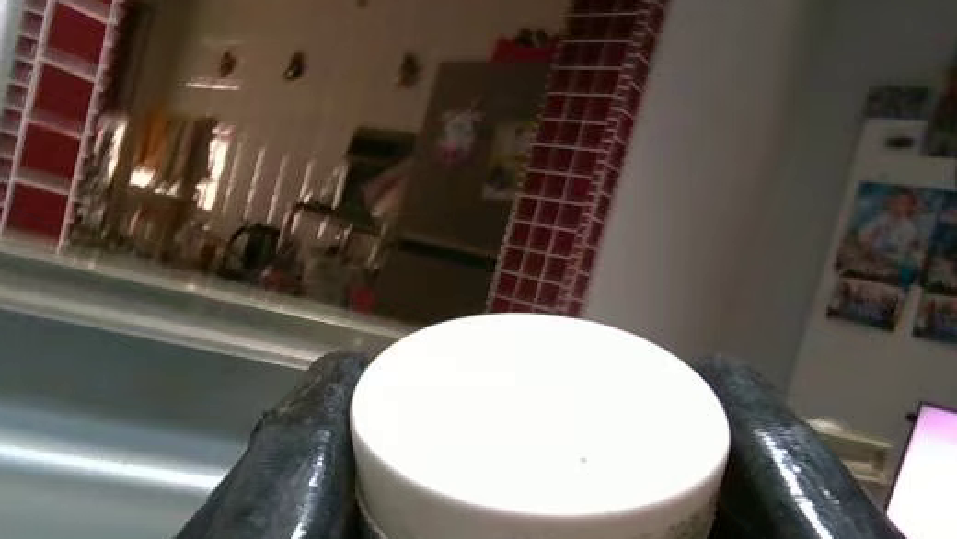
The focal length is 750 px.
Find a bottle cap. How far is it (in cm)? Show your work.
Location: (540, 453)
Opposite edges: (359, 493), (714, 493)
Span in pixels = 714 - 359 = 355 px
Real span ~ 3.2 cm
Distance = focal length * real span / span in pixels = 750 * 3.2 / 355 = 6.8 cm
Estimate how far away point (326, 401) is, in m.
0.076
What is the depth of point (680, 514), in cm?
6.3
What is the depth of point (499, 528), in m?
0.061
